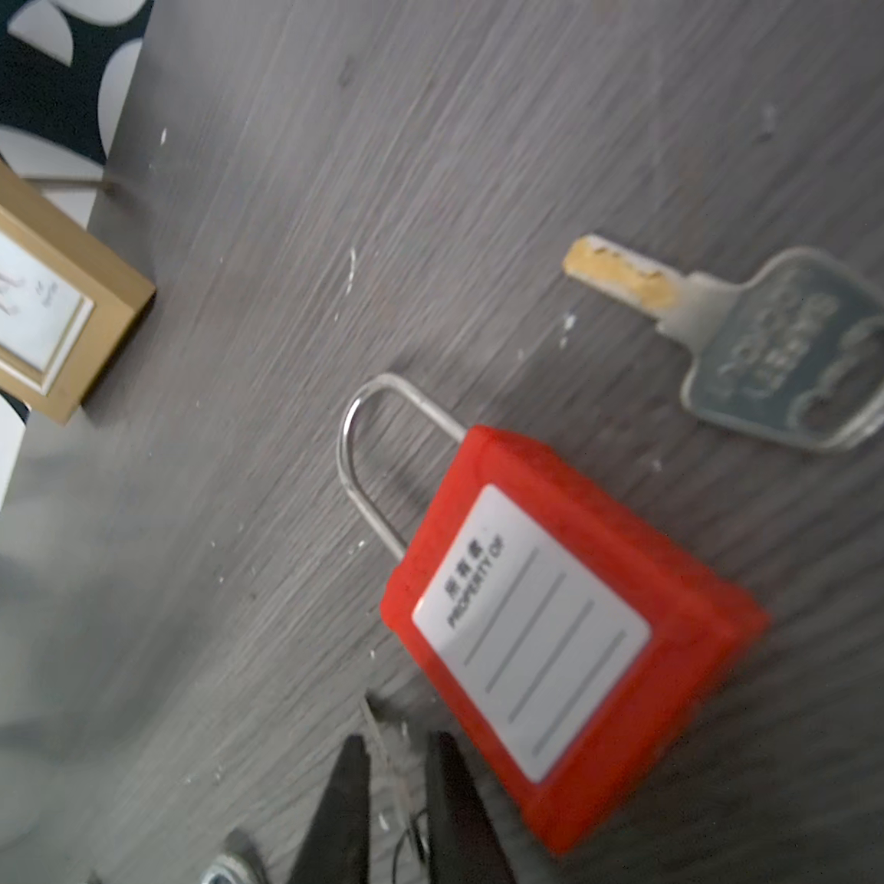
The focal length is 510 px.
Is it left or right that the small silver key needs to move in order to be horizontally centred in the image?
Answer:
Left
The red padlock: which way does the small silver key have to move to get there, right or left?
Answer:
Left
Up or down: where is the small silver key in the image relative to the red padlock?
Answer:
Up
